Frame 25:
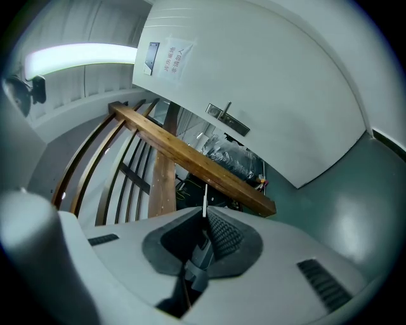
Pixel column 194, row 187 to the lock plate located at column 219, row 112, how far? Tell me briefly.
Roughly 98.8 cm.
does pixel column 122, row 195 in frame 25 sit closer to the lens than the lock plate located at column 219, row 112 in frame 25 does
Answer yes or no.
no
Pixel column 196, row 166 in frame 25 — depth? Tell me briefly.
Approximately 82.7 cm.
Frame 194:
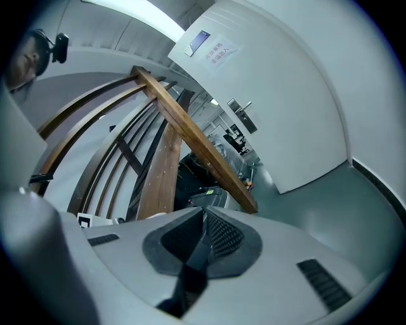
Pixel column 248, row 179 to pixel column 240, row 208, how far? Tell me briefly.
About 96.3 cm, straight-line.
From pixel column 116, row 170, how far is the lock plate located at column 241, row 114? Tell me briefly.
206.6 cm
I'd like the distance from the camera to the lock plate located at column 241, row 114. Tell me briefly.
It's about 74.8 cm away.
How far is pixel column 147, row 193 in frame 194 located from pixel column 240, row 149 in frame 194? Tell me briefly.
Approximately 324.4 cm.
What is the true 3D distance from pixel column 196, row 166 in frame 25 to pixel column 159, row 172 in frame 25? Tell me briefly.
Close to 31.9 cm.
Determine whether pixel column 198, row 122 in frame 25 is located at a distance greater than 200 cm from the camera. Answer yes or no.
yes
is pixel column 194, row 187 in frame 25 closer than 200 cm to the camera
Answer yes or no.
yes
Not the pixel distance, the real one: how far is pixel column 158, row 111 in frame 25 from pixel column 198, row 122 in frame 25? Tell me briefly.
approx 191.4 cm
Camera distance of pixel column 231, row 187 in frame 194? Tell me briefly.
Close to 96.4 cm.
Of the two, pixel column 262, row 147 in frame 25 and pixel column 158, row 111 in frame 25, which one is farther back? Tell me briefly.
My answer is pixel column 158, row 111 in frame 25.
